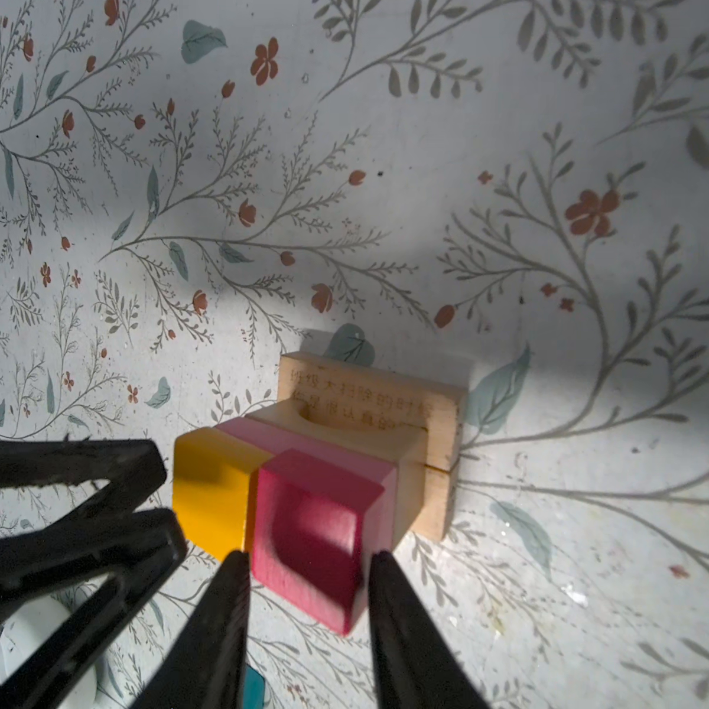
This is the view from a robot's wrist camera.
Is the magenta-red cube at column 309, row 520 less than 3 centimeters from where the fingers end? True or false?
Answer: True
